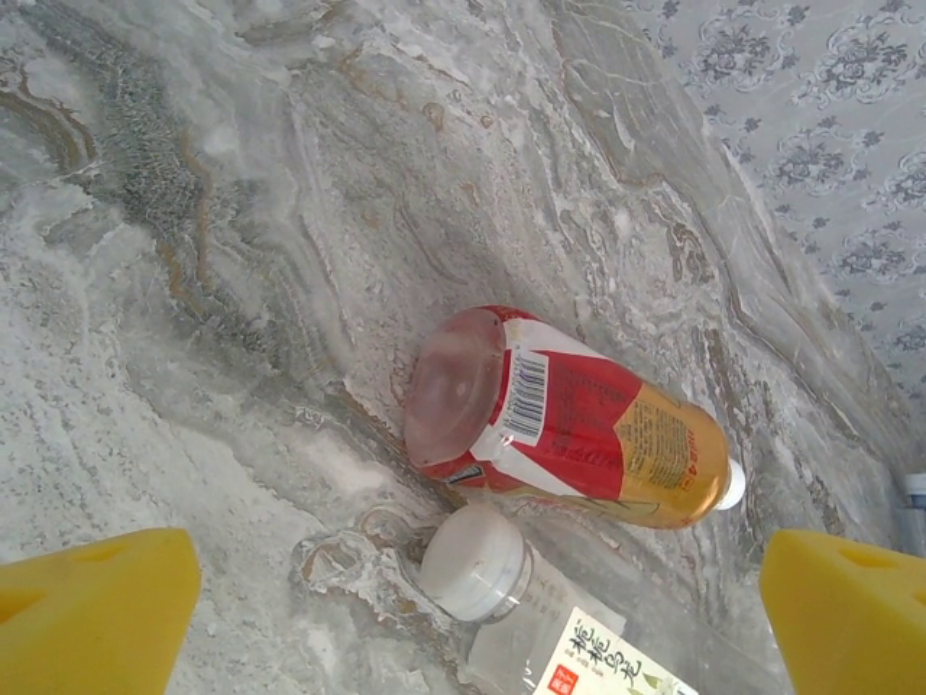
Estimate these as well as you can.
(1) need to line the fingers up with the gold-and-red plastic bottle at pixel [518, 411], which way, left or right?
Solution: right
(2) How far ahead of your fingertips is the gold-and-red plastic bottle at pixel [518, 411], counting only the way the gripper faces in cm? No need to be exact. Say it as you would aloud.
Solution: ten centimetres
